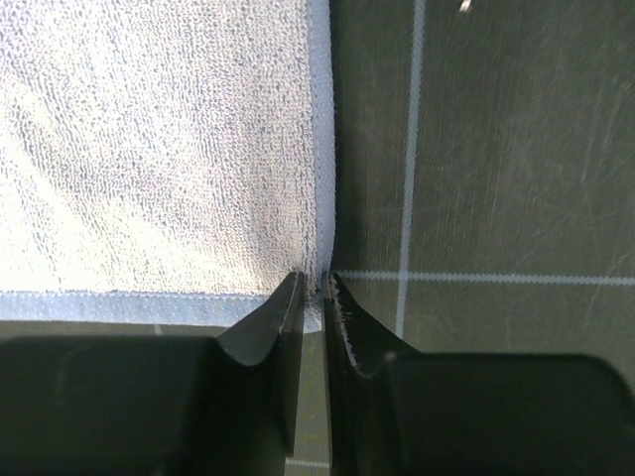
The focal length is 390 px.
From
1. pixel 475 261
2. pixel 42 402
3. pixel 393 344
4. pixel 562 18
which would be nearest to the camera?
pixel 42 402

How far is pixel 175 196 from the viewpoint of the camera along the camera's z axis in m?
0.14

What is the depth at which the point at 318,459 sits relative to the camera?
0.19 meters

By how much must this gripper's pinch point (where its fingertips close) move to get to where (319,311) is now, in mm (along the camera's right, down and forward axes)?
(3, 11, 2)

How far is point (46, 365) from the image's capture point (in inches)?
1.28

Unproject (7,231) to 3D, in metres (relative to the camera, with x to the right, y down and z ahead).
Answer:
(-0.125, -0.002, 0.154)

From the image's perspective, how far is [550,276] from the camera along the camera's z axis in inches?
5.54

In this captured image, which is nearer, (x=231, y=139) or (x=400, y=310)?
(x=231, y=139)

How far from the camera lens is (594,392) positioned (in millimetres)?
32

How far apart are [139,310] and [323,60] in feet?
0.40

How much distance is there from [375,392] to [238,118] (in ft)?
0.35

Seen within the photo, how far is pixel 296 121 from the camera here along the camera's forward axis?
12.6cm

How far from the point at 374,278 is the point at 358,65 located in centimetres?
7.5

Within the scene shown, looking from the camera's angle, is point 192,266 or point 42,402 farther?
point 192,266

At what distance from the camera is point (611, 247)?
13.4cm

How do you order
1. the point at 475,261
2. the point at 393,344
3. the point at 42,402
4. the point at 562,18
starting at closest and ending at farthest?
the point at 42,402, the point at 393,344, the point at 562,18, the point at 475,261

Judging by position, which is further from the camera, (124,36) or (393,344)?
(124,36)

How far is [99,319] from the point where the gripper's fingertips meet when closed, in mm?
93

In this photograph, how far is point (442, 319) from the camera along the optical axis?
0.15 m

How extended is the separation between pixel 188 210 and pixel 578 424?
5.22 inches

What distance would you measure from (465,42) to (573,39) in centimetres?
3.1

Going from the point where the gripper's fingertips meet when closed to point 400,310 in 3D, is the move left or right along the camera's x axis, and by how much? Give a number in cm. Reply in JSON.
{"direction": "right", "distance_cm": 3.5}

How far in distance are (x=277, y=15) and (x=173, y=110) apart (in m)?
0.04

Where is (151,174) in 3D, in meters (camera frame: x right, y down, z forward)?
(-0.060, -0.023, 0.138)

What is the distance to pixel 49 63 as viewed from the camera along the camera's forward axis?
128 millimetres

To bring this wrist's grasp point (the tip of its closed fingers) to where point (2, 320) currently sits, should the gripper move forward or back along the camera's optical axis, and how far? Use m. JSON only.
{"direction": "forward", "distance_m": 0.026}

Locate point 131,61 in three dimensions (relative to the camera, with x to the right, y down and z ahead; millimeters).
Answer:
(-61, -57, 125)
